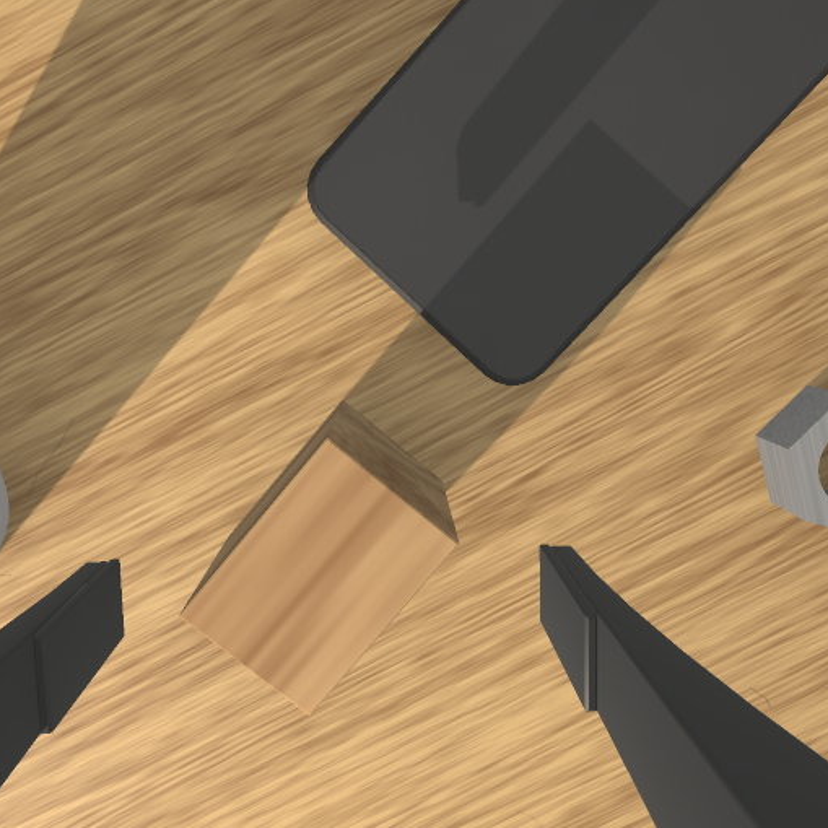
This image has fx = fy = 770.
Is the separation between the nut and the tool tip below 0.05 m? Yes or no? no
Is the robot's tool lined up with point <217, 773>, allowing 0.038 m of error? Yes or no? no
For this image, determine the depth of the block. Answer in m. about 0.152 m
Vertical misalignment, gripper frame, to the phone: how much and which way? Answer in m. 0.097 m up
is the phone on the gripper's right side
Yes or no? yes
Please identify which of point <399, 384> and point <15, 449> is closest to the gripper fingertips. point <399, 384>
